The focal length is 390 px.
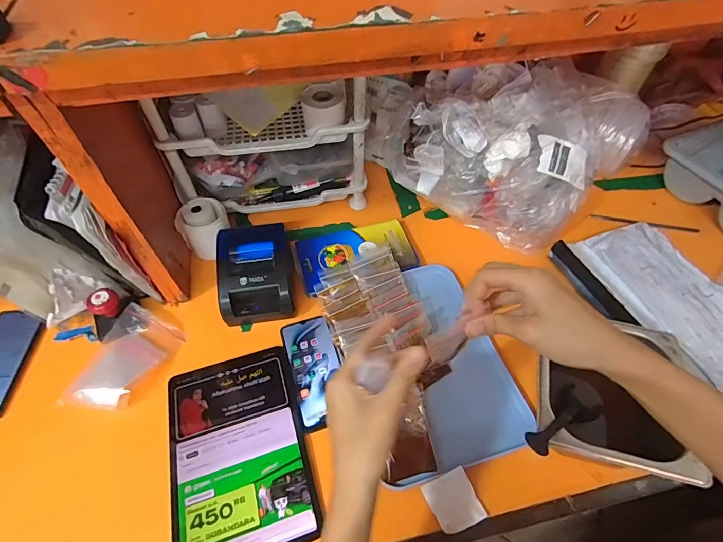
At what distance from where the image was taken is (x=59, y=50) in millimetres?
299

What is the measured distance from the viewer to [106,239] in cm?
47.1

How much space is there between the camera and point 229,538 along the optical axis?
43.4 centimetres

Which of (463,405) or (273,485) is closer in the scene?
(273,485)

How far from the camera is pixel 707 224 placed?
71.3cm

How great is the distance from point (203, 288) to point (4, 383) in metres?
0.285

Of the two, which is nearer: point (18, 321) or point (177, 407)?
point (177, 407)

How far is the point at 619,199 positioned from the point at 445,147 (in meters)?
0.430

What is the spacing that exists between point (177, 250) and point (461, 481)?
1.729 feet

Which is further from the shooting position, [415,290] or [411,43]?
[415,290]

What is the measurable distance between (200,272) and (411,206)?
1.344 ft

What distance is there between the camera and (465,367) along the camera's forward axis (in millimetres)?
557

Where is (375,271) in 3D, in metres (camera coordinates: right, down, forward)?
(0.023, 0.000, 0.638)

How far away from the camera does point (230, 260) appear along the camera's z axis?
0.594m

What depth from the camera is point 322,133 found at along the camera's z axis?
606 mm

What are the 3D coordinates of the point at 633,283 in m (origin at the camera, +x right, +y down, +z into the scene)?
(0.418, 0.019, 0.595)

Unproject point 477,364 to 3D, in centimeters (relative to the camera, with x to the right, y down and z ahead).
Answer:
(16.8, 13.4, 55.6)

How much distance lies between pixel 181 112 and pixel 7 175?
0.763 ft

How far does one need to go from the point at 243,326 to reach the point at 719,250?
858 mm

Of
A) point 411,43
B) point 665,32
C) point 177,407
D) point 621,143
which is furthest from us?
point 621,143

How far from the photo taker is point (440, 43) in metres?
0.351

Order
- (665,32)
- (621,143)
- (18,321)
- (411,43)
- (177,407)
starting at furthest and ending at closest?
(621,143) > (18,321) > (177,407) > (665,32) > (411,43)

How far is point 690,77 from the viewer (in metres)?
0.873
